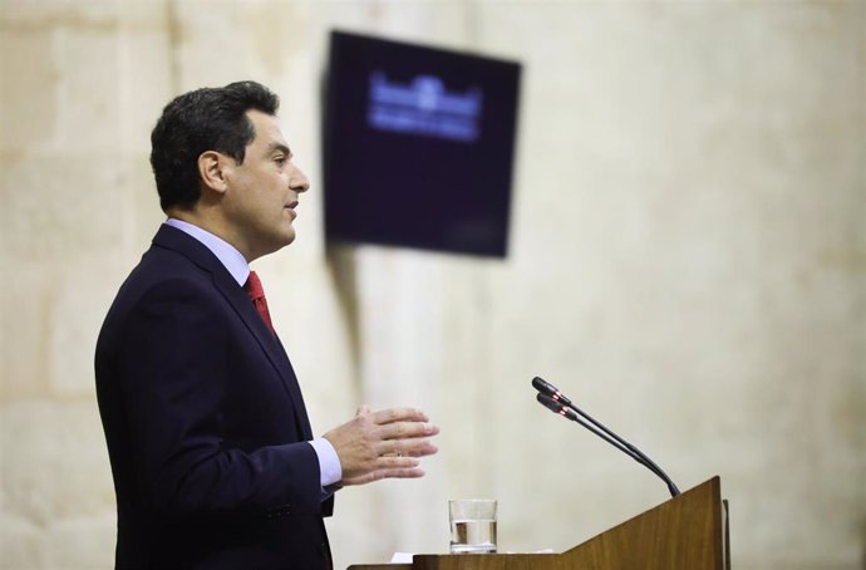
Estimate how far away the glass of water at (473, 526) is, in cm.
568.4
